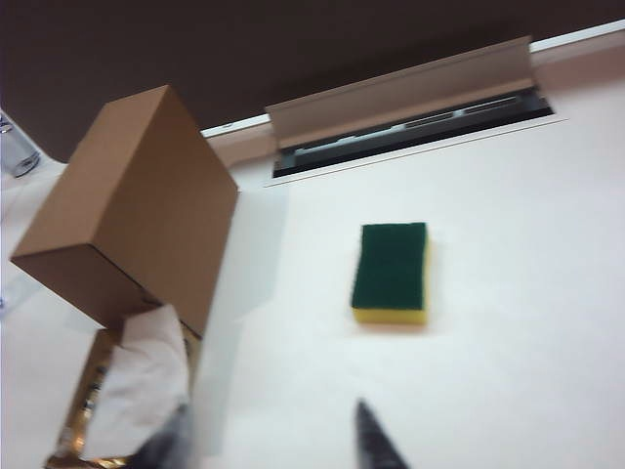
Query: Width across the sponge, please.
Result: around 65 mm
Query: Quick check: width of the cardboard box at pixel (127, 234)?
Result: around 190 mm
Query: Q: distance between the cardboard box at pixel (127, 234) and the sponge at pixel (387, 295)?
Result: around 245 mm
